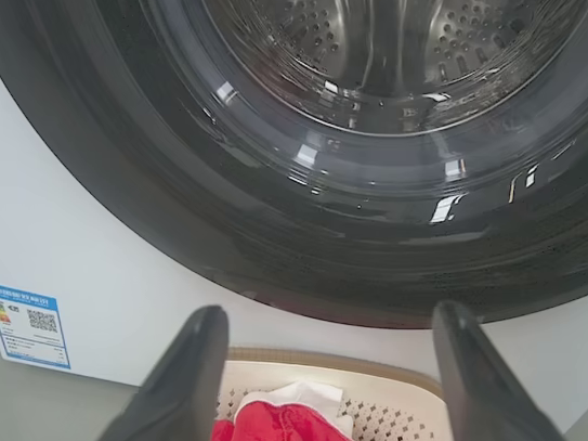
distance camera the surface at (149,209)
Estimated at 38.4cm.
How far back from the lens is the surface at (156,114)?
The surface at (156,114) sits about 35.6cm away.
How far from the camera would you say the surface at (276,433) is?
Close to 43.4cm.
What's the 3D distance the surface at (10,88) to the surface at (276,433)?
About 32.4cm apart.
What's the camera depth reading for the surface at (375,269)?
38.5cm.
